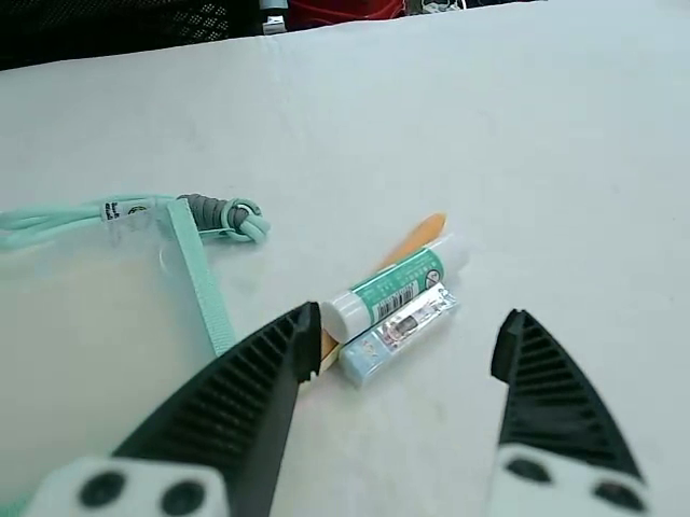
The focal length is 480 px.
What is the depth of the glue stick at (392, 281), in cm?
22.2
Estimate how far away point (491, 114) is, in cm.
33.9
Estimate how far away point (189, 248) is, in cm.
24.1
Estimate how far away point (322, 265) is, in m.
0.25
